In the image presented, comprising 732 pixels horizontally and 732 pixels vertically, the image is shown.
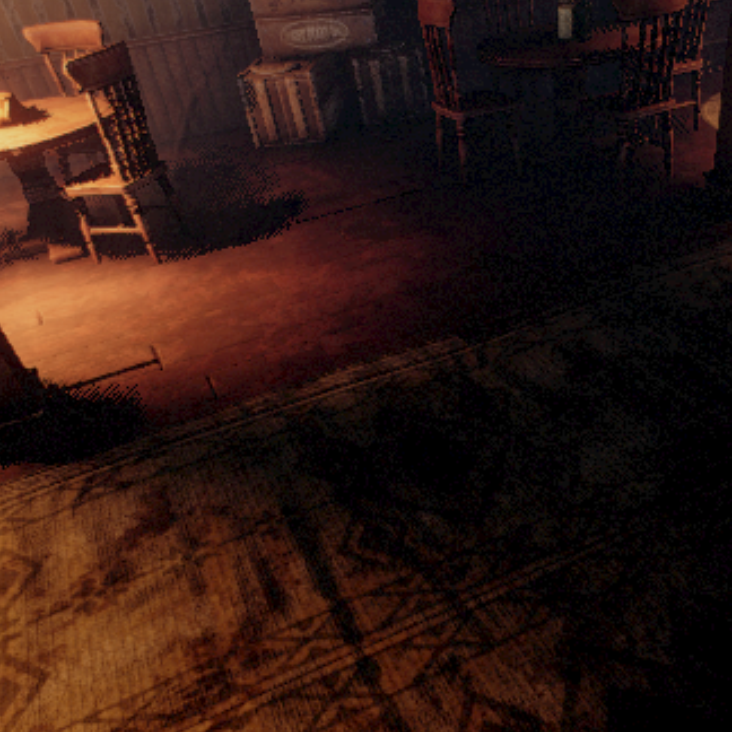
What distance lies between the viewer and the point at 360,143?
7265mm

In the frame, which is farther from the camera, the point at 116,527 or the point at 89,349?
the point at 89,349

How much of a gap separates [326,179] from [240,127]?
228cm

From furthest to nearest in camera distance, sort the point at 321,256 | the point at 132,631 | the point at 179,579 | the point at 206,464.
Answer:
the point at 321,256, the point at 206,464, the point at 179,579, the point at 132,631

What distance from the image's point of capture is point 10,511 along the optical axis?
3249 millimetres

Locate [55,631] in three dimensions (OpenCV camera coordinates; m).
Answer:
(-1.04, 0.93, 2.59)

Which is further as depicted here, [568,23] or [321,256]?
[568,23]

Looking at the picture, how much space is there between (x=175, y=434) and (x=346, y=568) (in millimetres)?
1304

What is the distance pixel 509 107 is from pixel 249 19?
3.57 meters

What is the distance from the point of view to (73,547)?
2.96 m

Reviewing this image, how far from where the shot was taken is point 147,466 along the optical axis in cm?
333

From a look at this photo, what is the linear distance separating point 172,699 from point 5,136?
14.1 feet

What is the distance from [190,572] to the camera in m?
2.69

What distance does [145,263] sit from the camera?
554 cm

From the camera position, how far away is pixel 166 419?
373 centimetres

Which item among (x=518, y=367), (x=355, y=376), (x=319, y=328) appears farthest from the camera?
(x=319, y=328)

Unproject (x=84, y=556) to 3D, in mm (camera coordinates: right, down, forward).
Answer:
(-1040, 752, 2901)

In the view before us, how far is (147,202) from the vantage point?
22.0 feet

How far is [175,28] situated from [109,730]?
721cm

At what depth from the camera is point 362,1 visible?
7.18 metres

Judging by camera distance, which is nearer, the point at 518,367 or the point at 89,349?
the point at 518,367

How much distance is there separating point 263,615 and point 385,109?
6.09 m

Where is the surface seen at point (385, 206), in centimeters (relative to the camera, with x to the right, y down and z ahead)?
(20, -112, 577)
